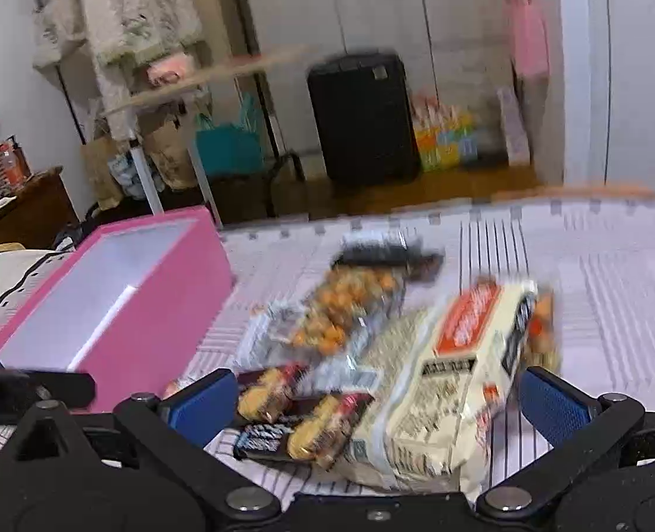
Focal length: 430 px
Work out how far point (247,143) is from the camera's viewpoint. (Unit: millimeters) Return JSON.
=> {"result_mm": 1679}
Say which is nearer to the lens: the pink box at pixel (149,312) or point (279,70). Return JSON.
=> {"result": "pink box at pixel (149,312)"}
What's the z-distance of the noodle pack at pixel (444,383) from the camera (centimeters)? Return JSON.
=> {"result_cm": 24.3}
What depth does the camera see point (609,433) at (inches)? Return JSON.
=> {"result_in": 2.6}
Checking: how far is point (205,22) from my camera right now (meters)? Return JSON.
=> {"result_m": 1.645}
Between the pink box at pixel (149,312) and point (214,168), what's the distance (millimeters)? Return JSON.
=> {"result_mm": 1311}
